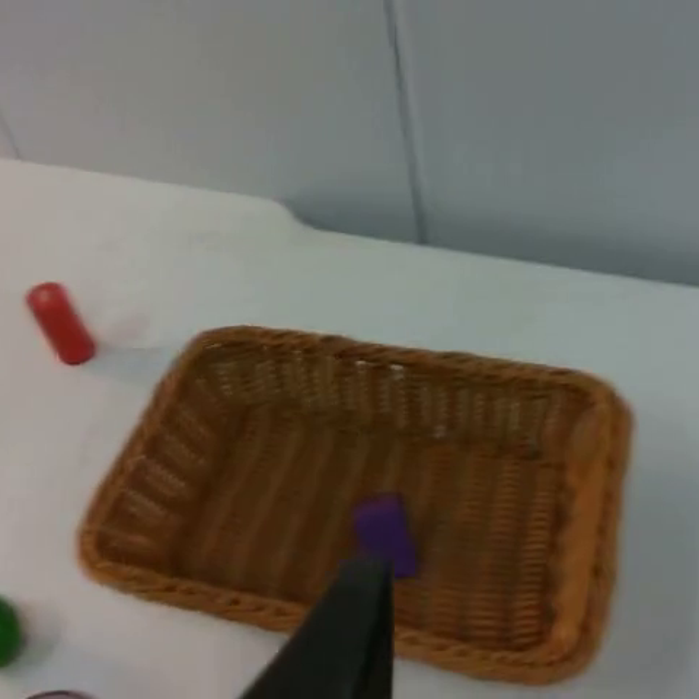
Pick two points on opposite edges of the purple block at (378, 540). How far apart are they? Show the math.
Real span: about 3.1 cm
Edges: (359, 546), (409, 532)
Apparent span = sqrt((409 - 359)^2 + (546 - 532)^2) = 52 px
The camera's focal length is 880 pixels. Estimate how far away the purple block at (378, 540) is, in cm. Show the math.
Distance = focal length * real span / apparent span = 880 * 3.1 / 52 = 52.5 cm
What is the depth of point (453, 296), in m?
0.70
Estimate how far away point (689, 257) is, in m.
0.70
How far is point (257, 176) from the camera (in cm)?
78.1
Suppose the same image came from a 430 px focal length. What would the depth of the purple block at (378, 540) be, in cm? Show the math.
Distance = focal length * real span / apparent span = 430 * 3.1 / 52 = 25.6 cm
